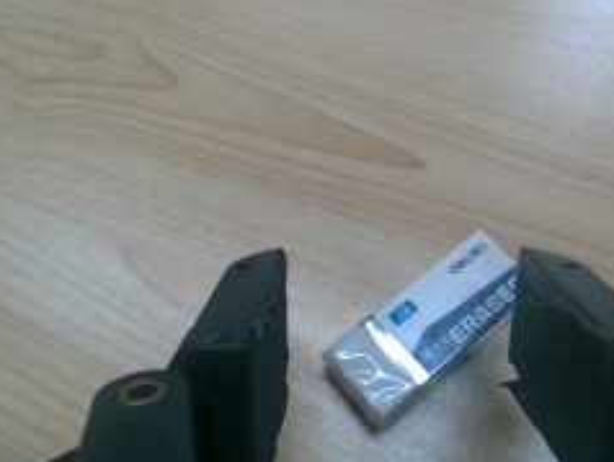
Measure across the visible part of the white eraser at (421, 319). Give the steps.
True size ≈ 1.8 cm
Edge pixels: (400, 292), (456, 363)
Apparent size = √((456 - 400)² + (363 - 292)²) = 90 px
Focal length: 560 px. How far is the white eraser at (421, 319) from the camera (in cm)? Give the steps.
Depth = focal length · true size / apparent size = 560 · 1.8 / 90 = 11.2 cm
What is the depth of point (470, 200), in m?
0.138
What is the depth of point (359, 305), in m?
0.125
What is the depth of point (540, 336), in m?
0.084
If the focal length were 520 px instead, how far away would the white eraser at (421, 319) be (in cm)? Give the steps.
Depth = focal length · true size / apparent size = 520 · 1.8 / 90 = 10.4 cm
